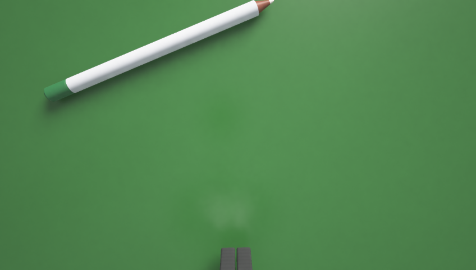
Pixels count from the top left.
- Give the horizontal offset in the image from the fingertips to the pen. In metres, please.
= 0.040 to the left
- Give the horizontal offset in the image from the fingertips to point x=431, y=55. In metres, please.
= 0.111 to the right
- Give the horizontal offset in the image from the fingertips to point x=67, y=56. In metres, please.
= 0.088 to the left
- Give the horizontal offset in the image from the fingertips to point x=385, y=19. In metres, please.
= 0.084 to the right
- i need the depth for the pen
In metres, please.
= 0.137
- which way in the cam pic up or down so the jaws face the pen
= up
